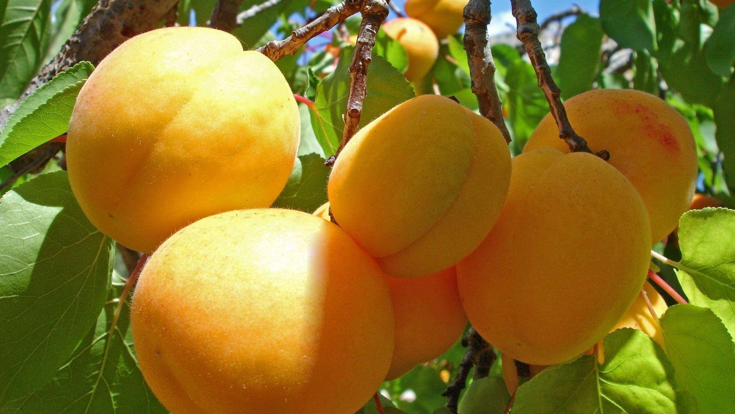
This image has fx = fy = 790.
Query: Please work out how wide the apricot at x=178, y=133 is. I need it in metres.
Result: roughly 0.049 metres
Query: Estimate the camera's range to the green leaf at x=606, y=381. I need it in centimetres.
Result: That's 18.0 centimetres.
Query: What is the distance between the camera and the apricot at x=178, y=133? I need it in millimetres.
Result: Approximately 161 millimetres.
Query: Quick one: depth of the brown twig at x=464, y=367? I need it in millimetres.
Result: Approximately 237 millimetres.
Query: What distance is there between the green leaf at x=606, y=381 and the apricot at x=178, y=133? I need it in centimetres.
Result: Around 11.0 centimetres, point to point.
